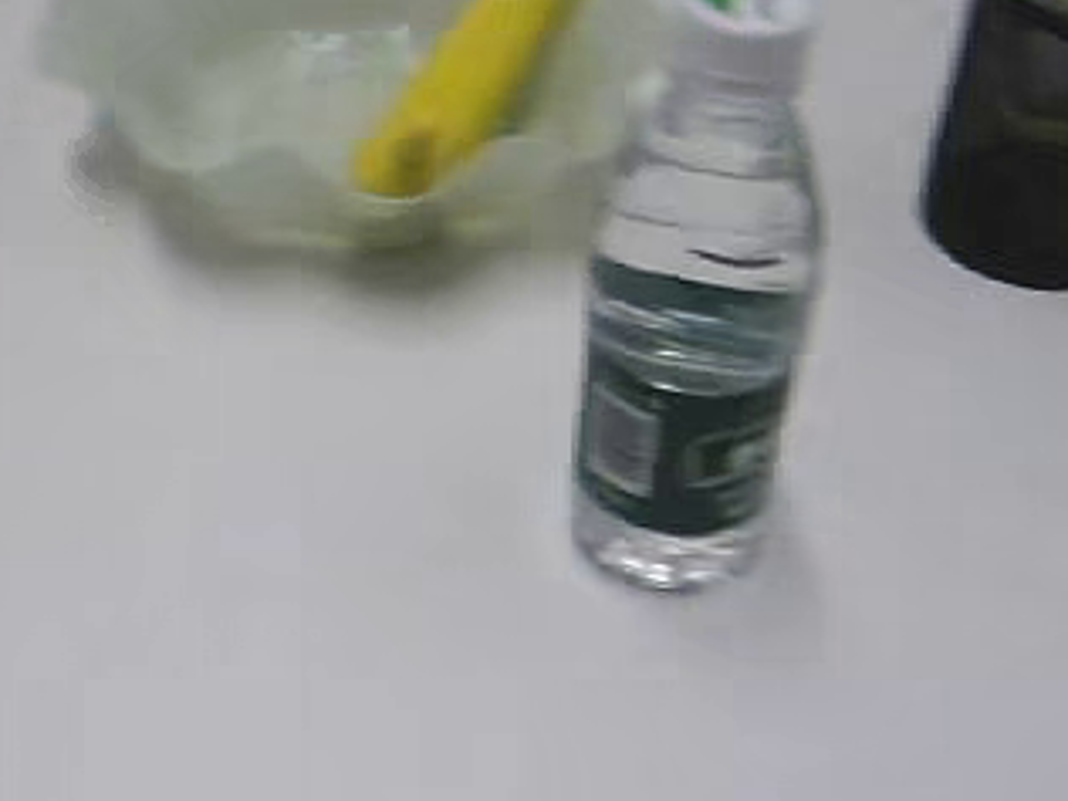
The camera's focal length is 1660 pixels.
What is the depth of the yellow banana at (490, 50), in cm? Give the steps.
Actual size ≈ 3.0 cm
Edges: (454, 25), (526, 75)
Apparent size = √((526 - 454)² + (75 - 25)²) = 88 px
Depth = focal length · actual size / apparent size = 1660 · 3.0 / 88 = 56.6 cm
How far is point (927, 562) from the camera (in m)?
0.49
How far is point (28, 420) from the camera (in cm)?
50.6
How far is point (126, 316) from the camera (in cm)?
54.3
